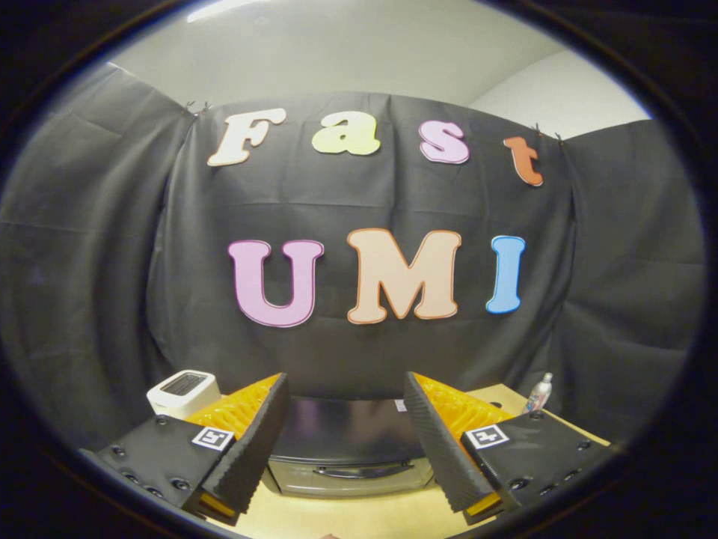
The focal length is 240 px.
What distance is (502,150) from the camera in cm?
74.3

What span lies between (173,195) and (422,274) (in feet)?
2.99

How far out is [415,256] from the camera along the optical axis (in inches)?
28.23

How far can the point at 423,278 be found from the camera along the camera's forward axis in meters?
0.72

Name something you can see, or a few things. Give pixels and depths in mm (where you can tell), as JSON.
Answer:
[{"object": "toaster oven", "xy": [348, 449], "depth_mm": 407}, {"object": "small white bottle", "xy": [539, 392], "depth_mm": 470}, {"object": "wooden table", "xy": [348, 516]}, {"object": "small white appliance", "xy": [182, 392], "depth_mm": 409}]

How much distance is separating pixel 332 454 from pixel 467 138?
118.7 cm

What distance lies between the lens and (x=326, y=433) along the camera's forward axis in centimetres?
47.4

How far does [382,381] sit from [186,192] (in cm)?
100.3

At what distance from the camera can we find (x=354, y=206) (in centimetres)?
70.6

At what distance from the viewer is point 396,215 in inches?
28.11

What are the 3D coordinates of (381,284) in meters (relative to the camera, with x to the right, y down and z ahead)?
(0.064, 0.048, 0.711)

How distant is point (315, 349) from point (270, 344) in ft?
0.48

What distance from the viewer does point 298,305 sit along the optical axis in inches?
27.46

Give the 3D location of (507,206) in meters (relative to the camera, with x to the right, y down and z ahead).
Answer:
(0.537, -0.265, 0.744)

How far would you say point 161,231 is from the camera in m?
0.67
